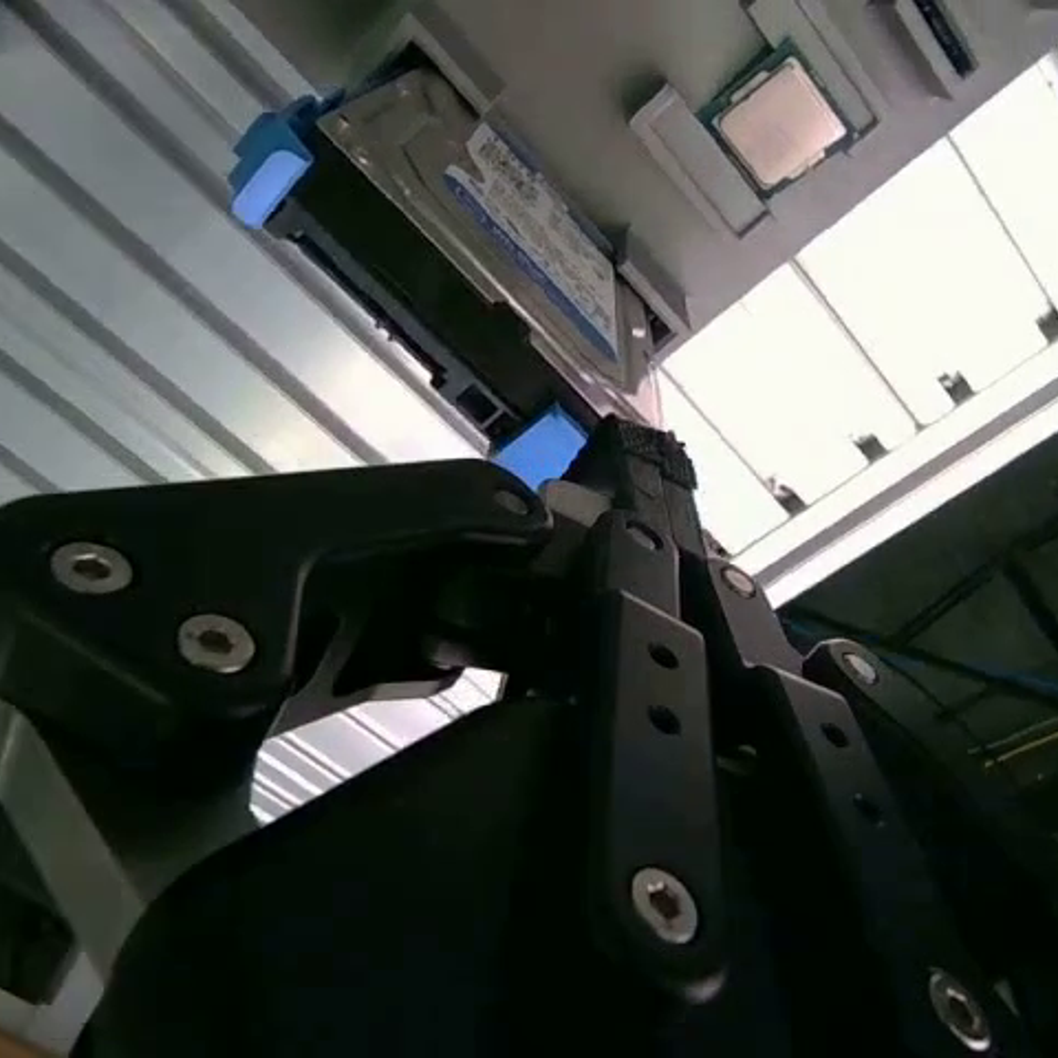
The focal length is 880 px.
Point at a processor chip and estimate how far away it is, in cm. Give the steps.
Pixel: (779, 126)
Edge pixels: (748, 82), (808, 166)
Size in the image = √((808 - 748)² + (166 - 82)²) = 103 px
Actual size ≈ 3.3 cm
Depth = focal length × actual size / size in the image = 880 × 3.3 / 103 = 28.2 cm
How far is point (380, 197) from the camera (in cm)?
16.2
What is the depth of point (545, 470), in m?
0.19
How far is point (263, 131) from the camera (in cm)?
15.6
